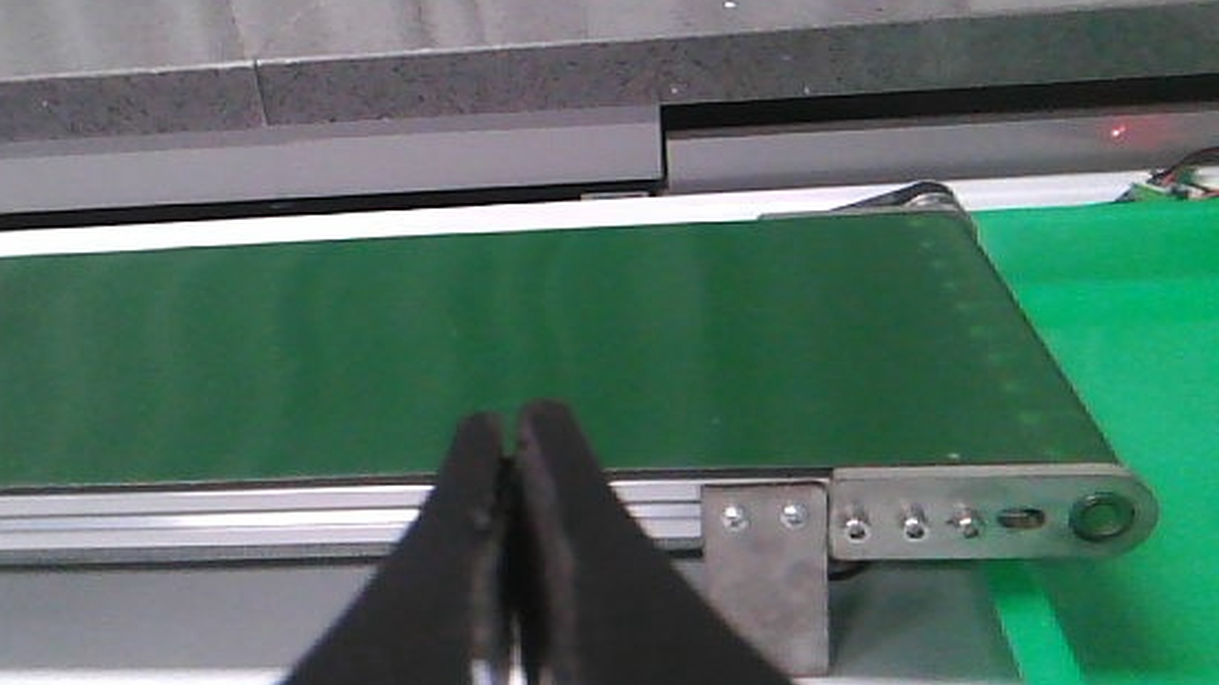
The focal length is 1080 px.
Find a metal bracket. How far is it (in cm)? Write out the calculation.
Position in the image: (763, 528)
Edge pixels: (708, 577), (827, 577)
Size in the image = 827 - 708 = 119 px
Real size: about 3.3 cm
Depth = focal length * real size / size in the image = 1080 * 3.3 / 119 = 29.9 cm
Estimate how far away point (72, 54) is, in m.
0.646
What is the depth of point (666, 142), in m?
0.614
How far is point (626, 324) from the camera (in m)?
0.374
